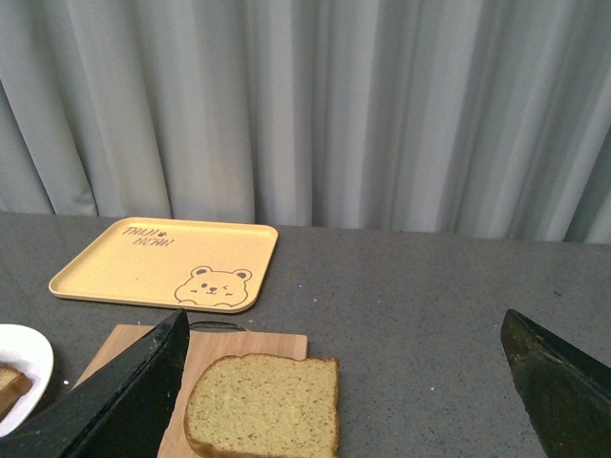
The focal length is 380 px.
lateral gap from the jaws to the cutting board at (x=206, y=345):
Left by 126 millimetres.
the cutting board depth along approach from the fingertips:
245 millimetres.
